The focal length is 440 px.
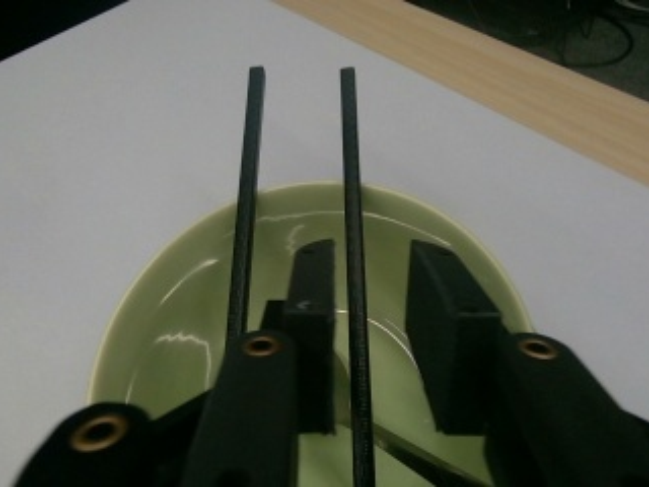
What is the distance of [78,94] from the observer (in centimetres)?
32.0

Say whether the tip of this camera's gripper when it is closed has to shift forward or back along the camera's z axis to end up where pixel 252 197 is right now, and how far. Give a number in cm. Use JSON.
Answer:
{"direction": "forward", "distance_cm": 3.8}

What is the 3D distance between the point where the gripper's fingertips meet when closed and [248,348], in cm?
4.8

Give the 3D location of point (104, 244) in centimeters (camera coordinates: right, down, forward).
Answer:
(-11.9, 0.1, 23.9)

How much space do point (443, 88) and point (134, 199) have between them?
20.4 cm

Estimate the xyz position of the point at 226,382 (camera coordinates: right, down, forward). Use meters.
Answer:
(-0.014, 0.020, 0.062)

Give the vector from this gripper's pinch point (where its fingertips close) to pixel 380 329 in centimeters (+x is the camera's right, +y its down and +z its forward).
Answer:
(1.2, 2.8, 6.3)

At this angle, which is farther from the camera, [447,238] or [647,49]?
[647,49]

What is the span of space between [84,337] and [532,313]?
206 mm

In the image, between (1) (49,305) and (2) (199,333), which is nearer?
(2) (199,333)

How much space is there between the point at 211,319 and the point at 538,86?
11.07 inches

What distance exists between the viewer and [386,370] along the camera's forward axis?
0.562ft

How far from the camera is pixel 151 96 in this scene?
1.016 feet

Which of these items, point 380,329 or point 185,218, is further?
point 185,218

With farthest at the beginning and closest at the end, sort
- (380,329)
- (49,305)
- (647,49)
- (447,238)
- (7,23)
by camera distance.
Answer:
1. (647,49)
2. (7,23)
3. (49,305)
4. (380,329)
5. (447,238)

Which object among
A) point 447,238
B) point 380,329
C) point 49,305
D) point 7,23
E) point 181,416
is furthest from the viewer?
point 7,23

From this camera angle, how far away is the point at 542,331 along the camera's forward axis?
189mm

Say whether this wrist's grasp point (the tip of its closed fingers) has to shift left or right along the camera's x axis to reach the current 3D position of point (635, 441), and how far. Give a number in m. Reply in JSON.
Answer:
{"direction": "right", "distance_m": 0.027}

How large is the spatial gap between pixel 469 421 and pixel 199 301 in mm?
107

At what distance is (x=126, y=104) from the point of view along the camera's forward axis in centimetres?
30.7

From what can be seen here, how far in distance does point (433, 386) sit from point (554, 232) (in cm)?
16.5

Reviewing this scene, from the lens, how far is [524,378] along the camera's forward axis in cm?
6.2

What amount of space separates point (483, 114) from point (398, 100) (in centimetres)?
5.4

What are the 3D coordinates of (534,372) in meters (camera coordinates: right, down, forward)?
(0.030, 0.019, 0.063)

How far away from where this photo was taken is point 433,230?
14.5 centimetres

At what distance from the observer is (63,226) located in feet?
0.816

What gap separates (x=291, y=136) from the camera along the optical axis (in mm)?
272
